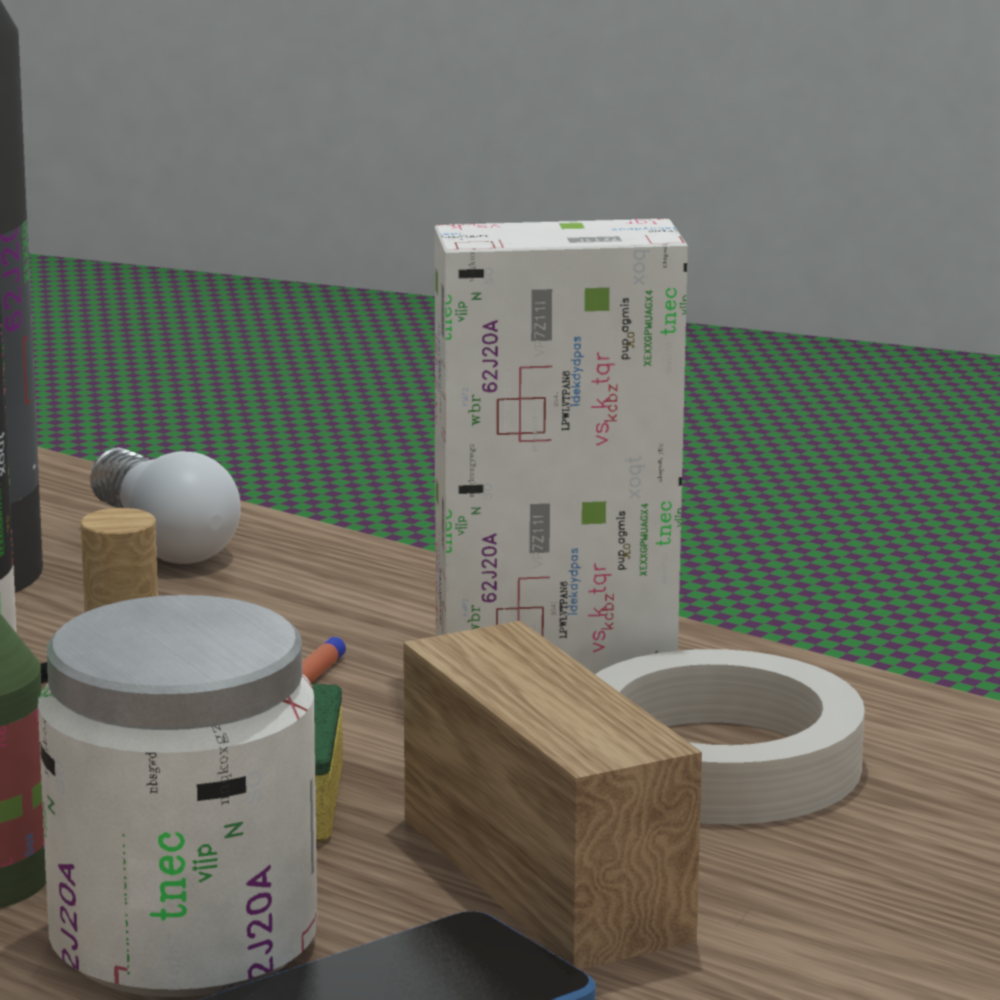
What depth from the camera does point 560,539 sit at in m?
1.232

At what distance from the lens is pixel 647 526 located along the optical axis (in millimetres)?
1235

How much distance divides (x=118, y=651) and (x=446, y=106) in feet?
10.258

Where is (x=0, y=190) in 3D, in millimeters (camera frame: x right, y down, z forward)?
(-201, -125, 1308)

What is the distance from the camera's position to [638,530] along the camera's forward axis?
1.235 m

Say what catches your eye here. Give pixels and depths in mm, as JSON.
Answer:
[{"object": "jar", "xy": [178, 795], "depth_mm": 1000}, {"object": "block", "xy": [552, 793], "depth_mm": 1042}]

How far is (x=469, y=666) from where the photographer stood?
1.112m

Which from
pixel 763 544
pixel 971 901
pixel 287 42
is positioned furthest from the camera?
pixel 287 42

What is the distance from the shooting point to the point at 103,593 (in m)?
1.183

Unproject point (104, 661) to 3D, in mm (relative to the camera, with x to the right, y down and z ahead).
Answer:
(-123, 50, 1011)

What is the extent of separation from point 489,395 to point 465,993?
0.274 meters

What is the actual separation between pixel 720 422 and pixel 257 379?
1.841ft

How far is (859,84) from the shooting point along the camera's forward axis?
12.807ft

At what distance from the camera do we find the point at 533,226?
122.2 cm

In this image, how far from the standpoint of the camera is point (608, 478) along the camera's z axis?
4.024 feet

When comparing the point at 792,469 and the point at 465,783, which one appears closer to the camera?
the point at 465,783

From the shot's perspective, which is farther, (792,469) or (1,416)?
(792,469)

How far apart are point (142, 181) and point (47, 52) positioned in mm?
210
